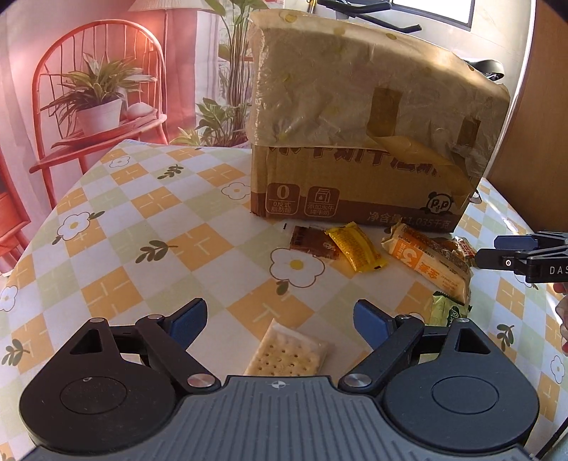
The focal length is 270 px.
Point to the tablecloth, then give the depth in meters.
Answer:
(149, 227), 0.270 meters

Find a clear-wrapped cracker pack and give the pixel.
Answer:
[287,353]

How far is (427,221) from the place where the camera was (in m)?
0.288

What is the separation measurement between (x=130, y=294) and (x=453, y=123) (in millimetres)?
342

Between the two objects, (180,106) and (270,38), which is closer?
(270,38)

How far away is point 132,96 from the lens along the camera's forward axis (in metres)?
0.569

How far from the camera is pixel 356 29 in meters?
0.157

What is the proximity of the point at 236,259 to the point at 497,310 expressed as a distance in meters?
0.293

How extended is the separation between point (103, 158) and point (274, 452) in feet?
1.680

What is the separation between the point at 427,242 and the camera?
0.809ft

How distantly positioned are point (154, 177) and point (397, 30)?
118.8 cm

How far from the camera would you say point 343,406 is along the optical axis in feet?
0.164

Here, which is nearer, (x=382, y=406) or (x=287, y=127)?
(x=382, y=406)

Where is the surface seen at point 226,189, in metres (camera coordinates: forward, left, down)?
(0.334, 0.067, -0.061)

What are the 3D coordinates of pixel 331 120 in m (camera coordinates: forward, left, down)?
(0.211, -0.046, -0.101)

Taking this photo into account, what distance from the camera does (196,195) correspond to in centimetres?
32.0

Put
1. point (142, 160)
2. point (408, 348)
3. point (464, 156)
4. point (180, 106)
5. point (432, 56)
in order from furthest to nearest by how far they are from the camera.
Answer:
1. point (180, 106)
2. point (142, 160)
3. point (464, 156)
4. point (432, 56)
5. point (408, 348)

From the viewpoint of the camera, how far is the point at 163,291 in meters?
0.214

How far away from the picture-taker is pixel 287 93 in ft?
0.648
